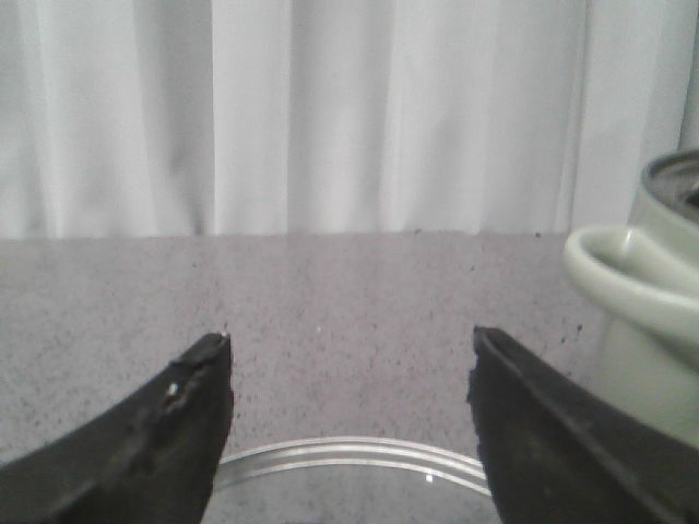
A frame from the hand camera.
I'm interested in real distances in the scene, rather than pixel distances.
**Question:** Can you estimate how far the spot at column 508, row 457 is from the spot at column 464, row 127?
**Answer:** 46.7 centimeters

**Question:** What's the distance to the spot at column 180, row 469 from the camera position?
**Answer:** 8.3 centimeters

**Question:** What's farther from the viewpoint: the spot at column 279, row 497 or the spot at column 74, row 79?
**Answer:** the spot at column 74, row 79

**Question:** What's the z-distance of the spot at column 493, row 92 from the camera?
**Answer:** 51.1 centimeters

**Question:** From where this photo was taken, how far away is the spot at column 508, row 457?
**Answer:** 9.4 centimeters

**Question:** The spot at column 279, row 497 from the spot at column 44, row 74, distance?
**Answer:** 45.7 centimeters

**Question:** Estimate the distance that separates the spot at column 180, row 469 and the spot at column 493, row 92.
**Answer:** 49.0 centimeters

